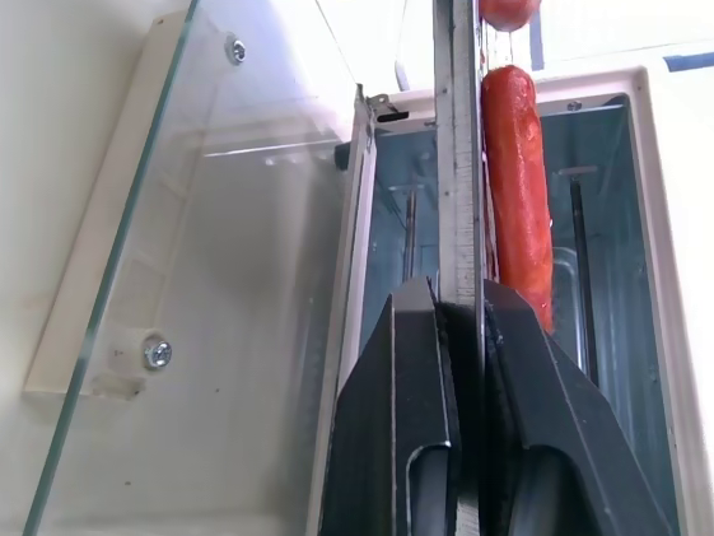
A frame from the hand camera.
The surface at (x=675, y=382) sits 184 millimetres from the camera.
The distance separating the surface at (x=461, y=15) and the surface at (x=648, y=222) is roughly 168 millimetres.
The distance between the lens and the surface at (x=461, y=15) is 83 millimetres.
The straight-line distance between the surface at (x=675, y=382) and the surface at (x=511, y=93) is 133 millimetres.
